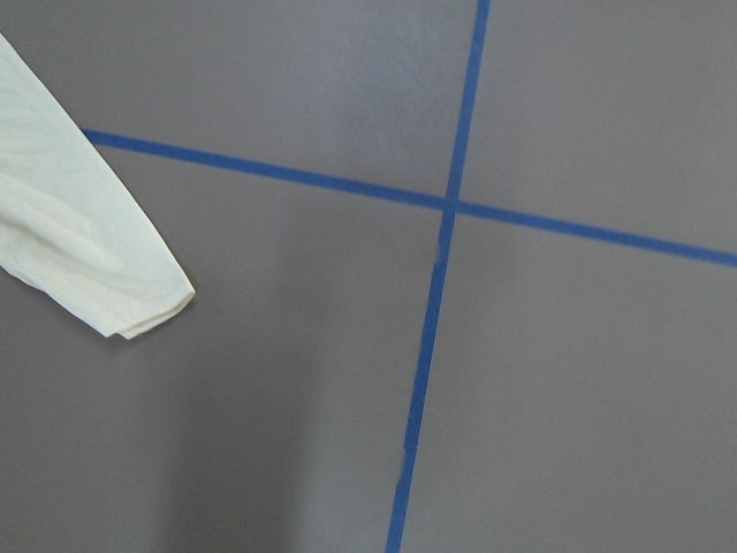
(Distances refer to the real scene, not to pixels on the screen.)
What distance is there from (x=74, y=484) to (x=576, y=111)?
18.22 inches

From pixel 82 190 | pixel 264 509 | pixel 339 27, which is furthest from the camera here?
pixel 339 27

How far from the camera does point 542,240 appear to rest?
1.334 feet

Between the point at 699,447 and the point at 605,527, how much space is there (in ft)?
0.30

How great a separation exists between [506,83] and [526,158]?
6.4cm

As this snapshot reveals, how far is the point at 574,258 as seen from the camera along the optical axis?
40.6 cm

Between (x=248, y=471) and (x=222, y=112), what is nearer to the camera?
(x=248, y=471)

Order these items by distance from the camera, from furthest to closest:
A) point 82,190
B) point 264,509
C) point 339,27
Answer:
1. point 339,27
2. point 82,190
3. point 264,509

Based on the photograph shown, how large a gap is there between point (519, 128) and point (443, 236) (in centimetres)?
10.7

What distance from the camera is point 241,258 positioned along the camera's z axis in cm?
39.5

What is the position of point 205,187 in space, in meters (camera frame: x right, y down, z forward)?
(-0.124, -0.066, 0.402)

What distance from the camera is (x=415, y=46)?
16.74 inches

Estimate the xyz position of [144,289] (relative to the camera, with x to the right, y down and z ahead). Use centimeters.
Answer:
(-16.3, 1.1, 38.4)

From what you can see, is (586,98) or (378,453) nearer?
(378,453)

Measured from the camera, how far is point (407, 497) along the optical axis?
1.229ft

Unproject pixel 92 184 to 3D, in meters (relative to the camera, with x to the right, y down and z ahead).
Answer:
(-0.207, -0.067, 0.397)

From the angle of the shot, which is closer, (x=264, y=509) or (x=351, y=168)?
(x=264, y=509)

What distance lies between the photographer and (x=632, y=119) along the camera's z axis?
42.4 cm

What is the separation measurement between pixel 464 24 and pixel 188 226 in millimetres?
271

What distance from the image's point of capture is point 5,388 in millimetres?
374

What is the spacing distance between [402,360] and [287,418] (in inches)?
3.63

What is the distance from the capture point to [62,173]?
0.40 meters

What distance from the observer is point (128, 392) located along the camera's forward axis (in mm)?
377
